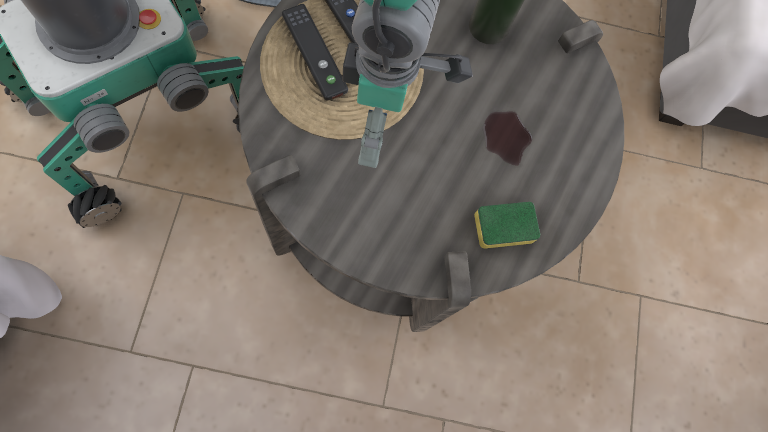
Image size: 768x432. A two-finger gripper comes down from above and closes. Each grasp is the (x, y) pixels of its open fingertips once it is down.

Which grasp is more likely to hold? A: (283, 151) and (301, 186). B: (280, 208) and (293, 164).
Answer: A

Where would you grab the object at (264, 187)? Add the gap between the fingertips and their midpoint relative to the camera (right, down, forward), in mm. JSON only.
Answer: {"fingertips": [[265, 160], [280, 195]], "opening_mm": 65, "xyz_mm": [-182, -62, 945]}

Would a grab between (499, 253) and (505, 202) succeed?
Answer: Yes

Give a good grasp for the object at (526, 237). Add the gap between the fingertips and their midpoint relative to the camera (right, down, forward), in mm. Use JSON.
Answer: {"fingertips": [[500, 202], [509, 252]], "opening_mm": 87, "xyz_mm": [201, 19, 956]}

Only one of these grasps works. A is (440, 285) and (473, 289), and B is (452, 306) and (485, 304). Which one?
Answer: A

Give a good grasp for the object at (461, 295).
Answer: [[440, 280], [473, 279]]

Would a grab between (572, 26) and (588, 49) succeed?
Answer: Yes

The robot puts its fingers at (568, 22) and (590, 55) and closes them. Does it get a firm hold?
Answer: Yes

